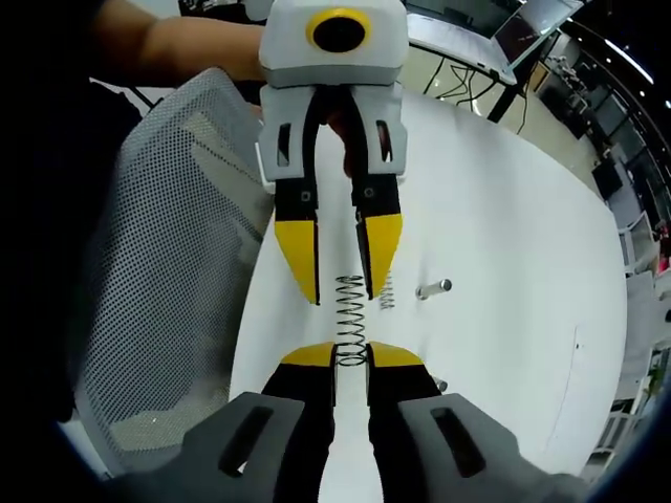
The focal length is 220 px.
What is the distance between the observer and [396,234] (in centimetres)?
11.7

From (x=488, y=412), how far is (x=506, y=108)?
2.289 feet

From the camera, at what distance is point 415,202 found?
0.278 m

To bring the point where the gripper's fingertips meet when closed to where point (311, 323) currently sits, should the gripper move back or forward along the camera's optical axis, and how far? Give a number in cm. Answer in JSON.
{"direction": "forward", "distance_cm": 9.6}

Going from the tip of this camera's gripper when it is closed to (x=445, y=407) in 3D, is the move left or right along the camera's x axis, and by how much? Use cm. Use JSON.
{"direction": "right", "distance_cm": 2.6}

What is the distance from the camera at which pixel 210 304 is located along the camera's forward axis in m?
0.214

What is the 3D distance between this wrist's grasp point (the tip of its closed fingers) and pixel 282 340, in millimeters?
116

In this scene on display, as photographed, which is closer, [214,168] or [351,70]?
[351,70]

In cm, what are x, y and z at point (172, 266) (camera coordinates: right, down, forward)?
(-16.4, 1.7, 16.6)

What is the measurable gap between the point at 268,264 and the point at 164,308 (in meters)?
0.128

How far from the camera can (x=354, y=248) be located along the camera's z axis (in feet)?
0.827

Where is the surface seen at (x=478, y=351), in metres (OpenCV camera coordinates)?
(0.167, 0.127, 0.217)

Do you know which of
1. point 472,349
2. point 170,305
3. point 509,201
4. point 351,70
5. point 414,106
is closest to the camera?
point 351,70

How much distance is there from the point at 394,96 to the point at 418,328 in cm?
22.0

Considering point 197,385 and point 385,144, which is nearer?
point 385,144

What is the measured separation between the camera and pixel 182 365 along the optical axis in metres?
0.166

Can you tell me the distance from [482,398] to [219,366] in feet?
1.109

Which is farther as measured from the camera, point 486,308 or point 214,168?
point 486,308

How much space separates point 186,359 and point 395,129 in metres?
0.278

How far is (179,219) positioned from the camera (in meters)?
0.171

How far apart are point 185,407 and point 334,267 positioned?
0.806ft

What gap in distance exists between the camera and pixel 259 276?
0.772 ft

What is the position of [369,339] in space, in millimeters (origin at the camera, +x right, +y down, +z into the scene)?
(27, 94, 219)

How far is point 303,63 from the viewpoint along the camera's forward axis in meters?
0.080

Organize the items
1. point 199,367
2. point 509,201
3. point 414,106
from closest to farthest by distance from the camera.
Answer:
point 199,367, point 509,201, point 414,106

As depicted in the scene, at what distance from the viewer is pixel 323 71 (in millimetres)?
89

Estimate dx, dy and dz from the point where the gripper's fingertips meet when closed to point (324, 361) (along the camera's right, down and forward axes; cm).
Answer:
(-1.3, -1.2, -3.6)
